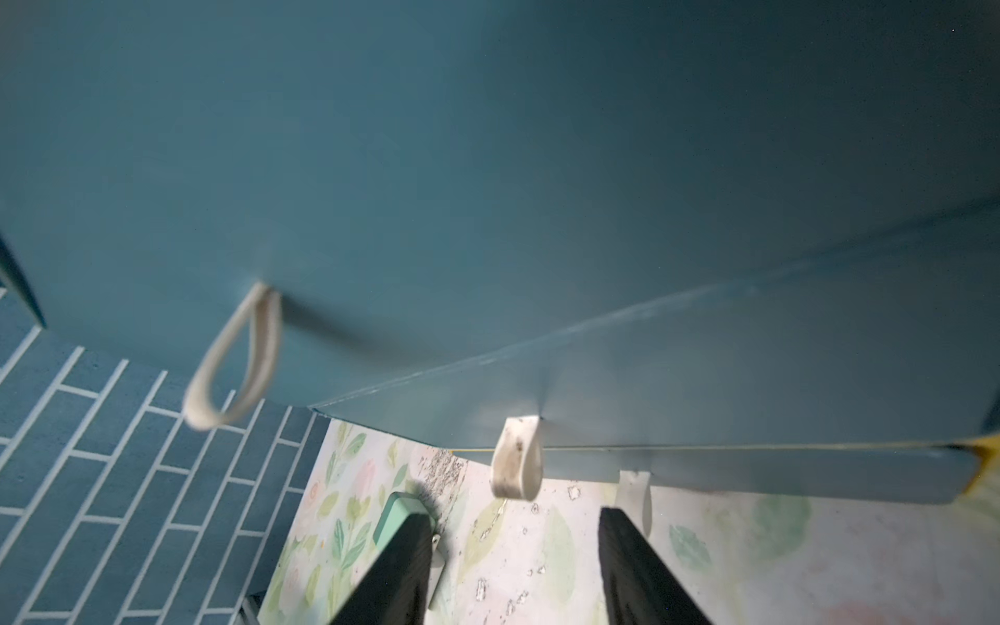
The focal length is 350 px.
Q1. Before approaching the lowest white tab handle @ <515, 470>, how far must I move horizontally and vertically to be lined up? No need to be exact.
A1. right 3 mm / up 8 mm

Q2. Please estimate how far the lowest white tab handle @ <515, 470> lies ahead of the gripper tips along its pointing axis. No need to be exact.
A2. 9 mm

